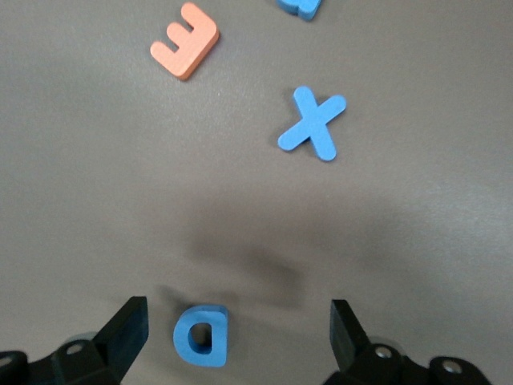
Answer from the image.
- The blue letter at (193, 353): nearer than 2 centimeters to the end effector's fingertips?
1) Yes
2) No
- 2)
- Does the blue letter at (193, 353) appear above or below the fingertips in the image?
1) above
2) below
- 2)
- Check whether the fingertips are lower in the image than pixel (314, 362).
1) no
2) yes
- 1)
